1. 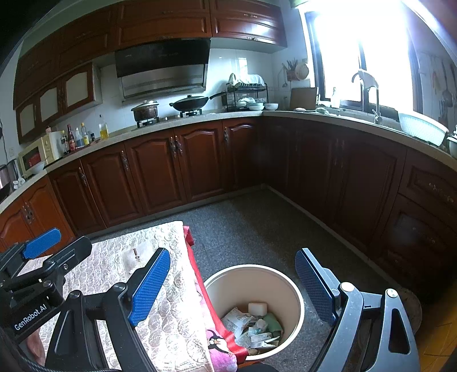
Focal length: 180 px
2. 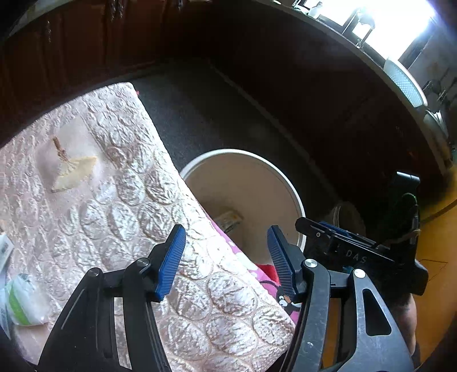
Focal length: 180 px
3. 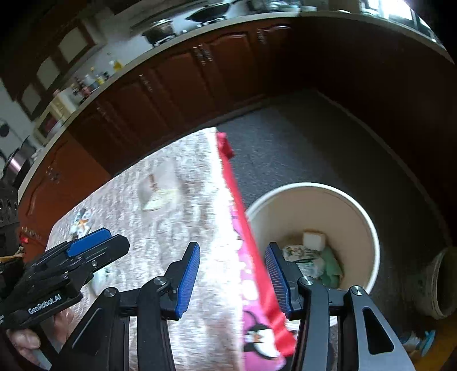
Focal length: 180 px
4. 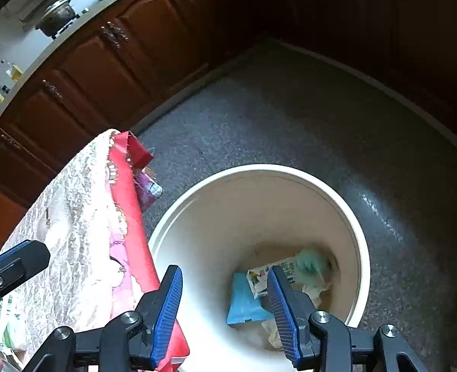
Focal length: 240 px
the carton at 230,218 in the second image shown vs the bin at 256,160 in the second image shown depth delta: 12 centimetres.
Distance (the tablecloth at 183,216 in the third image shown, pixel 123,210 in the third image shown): 17 centimetres.
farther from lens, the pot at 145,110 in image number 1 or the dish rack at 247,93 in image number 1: The dish rack.
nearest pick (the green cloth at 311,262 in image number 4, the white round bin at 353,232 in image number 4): The white round bin.
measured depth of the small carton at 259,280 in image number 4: 39 centimetres.
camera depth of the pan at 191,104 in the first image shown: 135 centimetres.
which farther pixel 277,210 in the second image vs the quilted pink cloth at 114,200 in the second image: Pixel 277,210 in the second image.
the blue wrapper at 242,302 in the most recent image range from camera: 42 centimetres.
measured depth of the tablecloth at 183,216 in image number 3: 26 centimetres.
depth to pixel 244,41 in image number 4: 129 centimetres.
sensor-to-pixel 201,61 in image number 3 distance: 89 centimetres.
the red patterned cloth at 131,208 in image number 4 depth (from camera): 29 centimetres.
